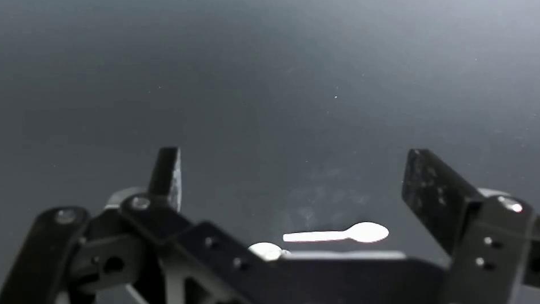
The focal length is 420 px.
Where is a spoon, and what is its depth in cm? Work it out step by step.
Position in the image: (365, 231)
Edge pixels: (298, 232), (388, 232)
Size in the image = 388 - 298 = 90 px
Actual size ≈ 13.1 cm
Distance = focal length · actual size / size in the image = 420 · 13.1 / 90 = 61.1 cm
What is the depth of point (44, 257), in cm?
9.3
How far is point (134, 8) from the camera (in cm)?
49.6
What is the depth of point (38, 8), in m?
0.495
